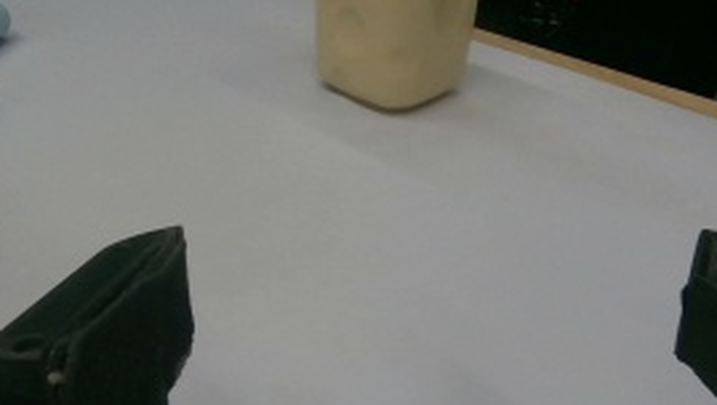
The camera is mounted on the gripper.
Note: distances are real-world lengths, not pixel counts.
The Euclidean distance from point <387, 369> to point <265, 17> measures 41.1 cm.
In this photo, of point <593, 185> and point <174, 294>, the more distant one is point <593, 185>.
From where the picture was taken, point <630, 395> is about 19.5 cm away.
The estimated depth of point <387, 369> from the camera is 20.0 cm.
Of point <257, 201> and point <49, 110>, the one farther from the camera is point <49, 110>.
